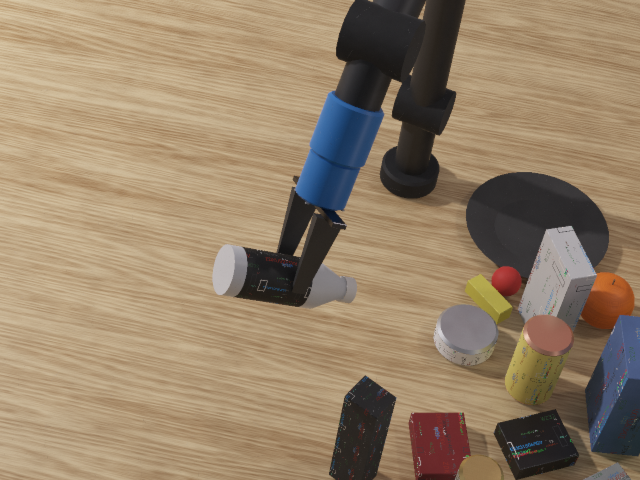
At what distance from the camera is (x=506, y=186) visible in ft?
6.264

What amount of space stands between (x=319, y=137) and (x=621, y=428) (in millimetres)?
583

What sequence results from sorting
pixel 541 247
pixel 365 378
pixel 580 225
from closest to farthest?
pixel 365 378
pixel 541 247
pixel 580 225

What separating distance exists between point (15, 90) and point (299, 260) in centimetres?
78.1

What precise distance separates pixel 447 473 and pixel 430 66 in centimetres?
55.1

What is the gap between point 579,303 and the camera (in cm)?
163.4

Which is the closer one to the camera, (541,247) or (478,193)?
(541,247)

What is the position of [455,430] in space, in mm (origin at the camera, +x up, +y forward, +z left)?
(-245, 1596, -174)

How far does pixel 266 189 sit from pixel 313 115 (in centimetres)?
18.2

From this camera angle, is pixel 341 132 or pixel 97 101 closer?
pixel 341 132

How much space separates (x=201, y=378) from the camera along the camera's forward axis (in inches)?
64.66

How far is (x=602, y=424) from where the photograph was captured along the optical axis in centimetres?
158.6

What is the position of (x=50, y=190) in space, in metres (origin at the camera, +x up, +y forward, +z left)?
(0.073, 1.831, 0.397)

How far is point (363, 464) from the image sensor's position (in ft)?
4.902

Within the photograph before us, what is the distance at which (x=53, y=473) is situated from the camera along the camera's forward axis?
1.531m

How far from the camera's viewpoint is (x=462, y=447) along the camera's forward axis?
1581 millimetres

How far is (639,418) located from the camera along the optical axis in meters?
1.561

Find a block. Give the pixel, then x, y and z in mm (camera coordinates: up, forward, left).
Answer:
[488, 298], at (-82, 1745, -236)
